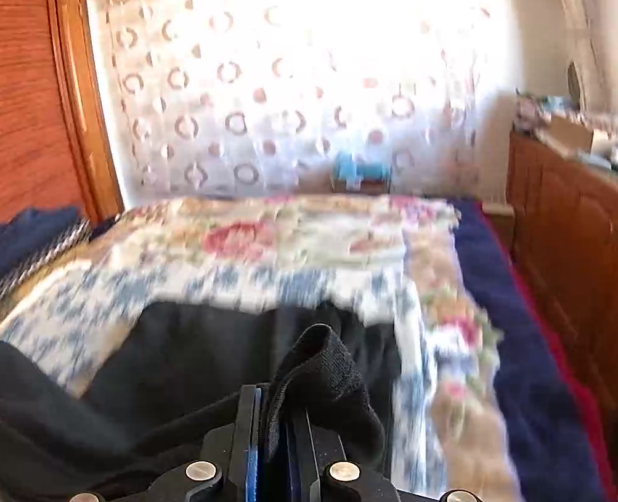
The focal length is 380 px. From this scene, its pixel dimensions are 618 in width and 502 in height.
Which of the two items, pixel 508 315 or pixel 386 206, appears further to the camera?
pixel 386 206

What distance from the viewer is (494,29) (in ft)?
5.136

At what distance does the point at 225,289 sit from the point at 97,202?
1.263 m

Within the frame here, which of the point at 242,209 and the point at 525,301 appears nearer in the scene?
the point at 525,301

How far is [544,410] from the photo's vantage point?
52.2 cm

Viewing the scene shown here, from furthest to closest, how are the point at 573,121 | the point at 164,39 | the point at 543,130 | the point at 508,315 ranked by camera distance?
the point at 164,39 > the point at 543,130 > the point at 573,121 > the point at 508,315

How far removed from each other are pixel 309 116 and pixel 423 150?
2.023ft

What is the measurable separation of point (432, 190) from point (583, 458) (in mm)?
1710

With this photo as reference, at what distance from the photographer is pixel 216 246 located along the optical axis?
3.857ft

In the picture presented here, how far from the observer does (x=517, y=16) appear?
150.2cm

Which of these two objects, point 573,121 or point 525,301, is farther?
point 573,121

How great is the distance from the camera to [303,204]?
4.691 ft

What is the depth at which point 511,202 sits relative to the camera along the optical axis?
6.037 feet

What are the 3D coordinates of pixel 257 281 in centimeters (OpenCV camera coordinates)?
(-6.1, 3.7, 45.8)

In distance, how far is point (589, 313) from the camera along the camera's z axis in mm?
1074

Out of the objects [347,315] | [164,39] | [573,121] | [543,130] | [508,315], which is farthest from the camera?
[164,39]

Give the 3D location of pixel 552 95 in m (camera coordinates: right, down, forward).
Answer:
(1.316, -0.871, 1.637)

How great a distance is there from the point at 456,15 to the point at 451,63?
0.893ft

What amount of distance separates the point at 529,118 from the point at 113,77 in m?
2.276

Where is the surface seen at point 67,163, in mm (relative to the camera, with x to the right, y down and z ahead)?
(-892, -361, 1220)

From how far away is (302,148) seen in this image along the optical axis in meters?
2.032

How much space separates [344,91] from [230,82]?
603 mm

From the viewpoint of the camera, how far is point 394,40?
1.697 meters
